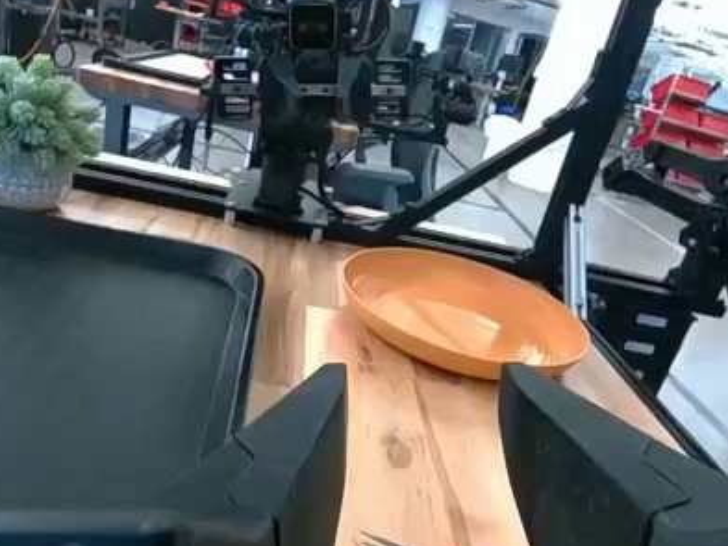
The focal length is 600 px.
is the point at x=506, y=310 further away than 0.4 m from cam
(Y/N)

Y

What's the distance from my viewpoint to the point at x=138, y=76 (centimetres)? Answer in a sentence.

The range from the camera to the point at x=138, y=76 is 172.0 cm.

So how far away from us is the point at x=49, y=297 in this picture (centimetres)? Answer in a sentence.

The distance from the camera to the point at x=49, y=297 is 47.4 cm.

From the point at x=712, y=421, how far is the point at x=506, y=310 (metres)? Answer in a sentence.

As the crow flies, the point at x=712, y=421 to the point at x=506, y=310 is 2.334 m.

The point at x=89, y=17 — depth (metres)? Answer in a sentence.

Measured from the camera, the point at x=89, y=17 is 4.664 m away.

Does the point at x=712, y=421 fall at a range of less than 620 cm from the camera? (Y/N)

Y

